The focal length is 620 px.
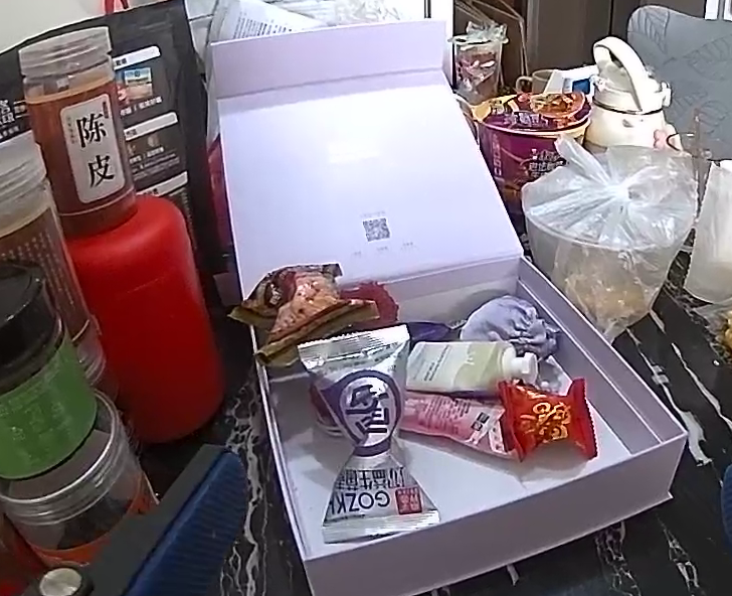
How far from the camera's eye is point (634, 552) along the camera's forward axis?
311mm

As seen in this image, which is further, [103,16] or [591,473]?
[103,16]

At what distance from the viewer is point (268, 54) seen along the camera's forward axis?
53.2 cm

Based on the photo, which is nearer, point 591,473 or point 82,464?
point 82,464

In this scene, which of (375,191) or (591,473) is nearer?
(591,473)

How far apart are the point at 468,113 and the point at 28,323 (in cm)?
56.6

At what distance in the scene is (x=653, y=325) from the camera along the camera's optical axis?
0.485 meters

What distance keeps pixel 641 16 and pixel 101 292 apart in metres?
0.987

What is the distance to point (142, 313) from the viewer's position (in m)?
0.367

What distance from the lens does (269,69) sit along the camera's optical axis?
54.2cm

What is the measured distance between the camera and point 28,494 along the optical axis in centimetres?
24.8

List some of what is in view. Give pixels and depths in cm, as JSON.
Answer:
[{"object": "white cup", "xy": [729, 230], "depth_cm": 45.9}, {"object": "red sweet packet", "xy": [546, 421], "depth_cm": 35.9}, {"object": "white tube", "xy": [468, 366], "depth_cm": 42.6}, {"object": "purple cloth", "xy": [517, 322], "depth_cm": 44.1}, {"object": "brown snack packet", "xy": [302, 301], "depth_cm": 38.8}, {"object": "red bottle", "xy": [144, 322], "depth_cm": 37.0}]

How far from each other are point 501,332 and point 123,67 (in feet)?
1.147

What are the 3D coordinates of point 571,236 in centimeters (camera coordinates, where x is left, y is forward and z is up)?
(-15.6, 45.1, 4.7)

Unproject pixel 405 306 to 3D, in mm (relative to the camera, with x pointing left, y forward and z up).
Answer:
(-31, 482, -7)

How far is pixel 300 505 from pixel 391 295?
0.587 ft

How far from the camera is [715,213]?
0.463 metres

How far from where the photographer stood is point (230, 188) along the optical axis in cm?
50.1
